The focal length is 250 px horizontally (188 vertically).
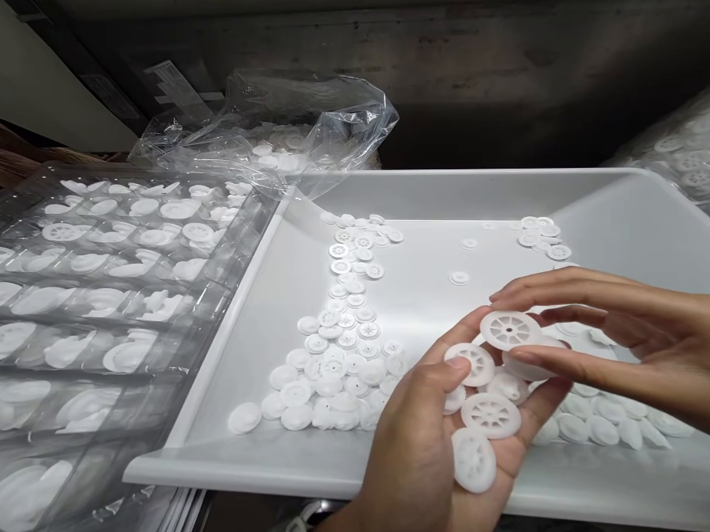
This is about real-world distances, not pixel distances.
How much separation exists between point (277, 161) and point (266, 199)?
0.073m

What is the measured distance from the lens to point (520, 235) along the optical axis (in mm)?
360

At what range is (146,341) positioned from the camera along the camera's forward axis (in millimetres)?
199

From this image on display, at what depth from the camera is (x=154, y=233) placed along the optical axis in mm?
266

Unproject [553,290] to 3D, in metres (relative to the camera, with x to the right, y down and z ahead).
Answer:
(0.096, 0.016, 0.115)

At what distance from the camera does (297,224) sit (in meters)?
0.342

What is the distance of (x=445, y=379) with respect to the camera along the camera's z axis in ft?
0.362

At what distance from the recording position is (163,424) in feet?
0.586

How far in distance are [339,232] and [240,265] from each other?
166 millimetres

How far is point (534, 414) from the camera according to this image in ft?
0.399

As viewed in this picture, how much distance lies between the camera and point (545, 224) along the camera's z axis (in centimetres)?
36.9

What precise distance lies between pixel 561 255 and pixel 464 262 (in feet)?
0.448

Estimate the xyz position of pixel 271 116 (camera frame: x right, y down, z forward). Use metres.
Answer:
(-0.111, -0.266, 0.337)

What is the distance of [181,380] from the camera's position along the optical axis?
19.6 centimetres

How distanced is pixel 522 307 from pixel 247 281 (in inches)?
9.43

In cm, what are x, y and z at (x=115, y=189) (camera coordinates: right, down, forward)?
(-29.9, -12.7, 32.3)
